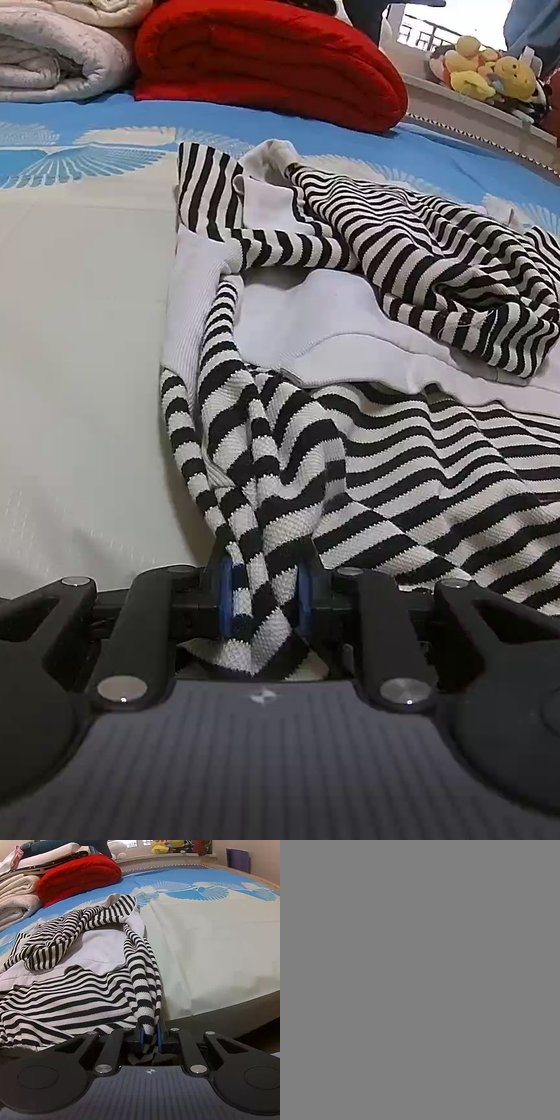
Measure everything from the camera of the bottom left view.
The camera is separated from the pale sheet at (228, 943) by 0.279 metres.
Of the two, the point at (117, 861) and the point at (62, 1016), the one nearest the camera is the point at (62, 1016).
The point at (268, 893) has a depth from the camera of 0.513 metres.
